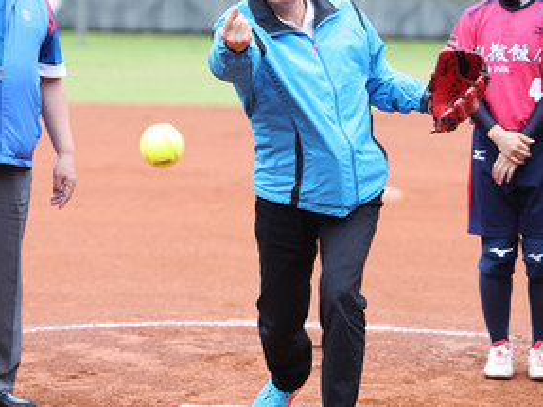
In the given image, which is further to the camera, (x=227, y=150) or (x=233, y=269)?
(x=227, y=150)

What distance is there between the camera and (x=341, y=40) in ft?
39.9

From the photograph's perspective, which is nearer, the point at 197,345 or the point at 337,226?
the point at 337,226

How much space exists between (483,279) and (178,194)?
42.6ft

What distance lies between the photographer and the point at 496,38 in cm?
1590

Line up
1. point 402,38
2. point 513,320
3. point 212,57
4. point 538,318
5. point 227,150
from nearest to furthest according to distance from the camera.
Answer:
1. point 212,57
2. point 538,318
3. point 513,320
4. point 227,150
5. point 402,38

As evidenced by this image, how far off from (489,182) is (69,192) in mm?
2610

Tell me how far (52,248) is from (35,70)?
32.8 feet

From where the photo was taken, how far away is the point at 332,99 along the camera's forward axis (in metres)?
12.0

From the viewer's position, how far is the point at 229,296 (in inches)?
816

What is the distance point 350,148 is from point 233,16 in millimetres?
1041

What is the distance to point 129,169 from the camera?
31.5m

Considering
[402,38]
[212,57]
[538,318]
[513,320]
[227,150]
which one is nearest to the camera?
[212,57]

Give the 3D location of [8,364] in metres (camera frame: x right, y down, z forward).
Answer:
(-1.30, 0.80, 14.34)

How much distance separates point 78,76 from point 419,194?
20.4 m

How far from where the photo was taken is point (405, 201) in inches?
1121

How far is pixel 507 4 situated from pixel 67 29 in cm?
5133

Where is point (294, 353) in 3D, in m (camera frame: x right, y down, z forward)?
(0.10, 0.67, 13.01)

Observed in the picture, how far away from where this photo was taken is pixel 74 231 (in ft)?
83.1

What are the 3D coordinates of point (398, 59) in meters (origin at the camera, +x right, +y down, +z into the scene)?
(2.44, -2.76, 55.60)

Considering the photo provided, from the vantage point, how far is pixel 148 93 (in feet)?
148

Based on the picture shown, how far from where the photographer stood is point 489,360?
1611 cm

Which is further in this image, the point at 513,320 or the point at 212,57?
the point at 513,320
